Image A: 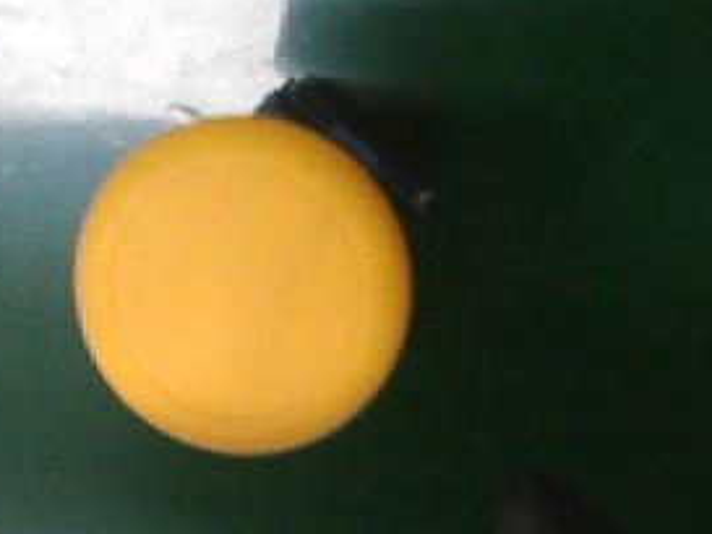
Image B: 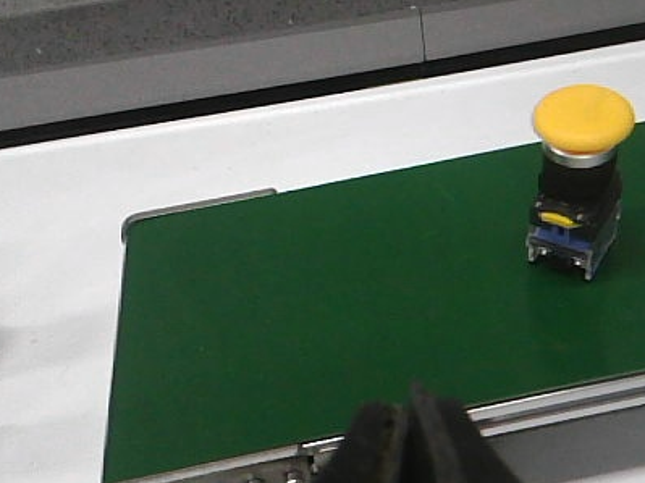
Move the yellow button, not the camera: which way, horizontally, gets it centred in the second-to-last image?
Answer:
right
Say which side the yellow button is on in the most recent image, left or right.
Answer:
right
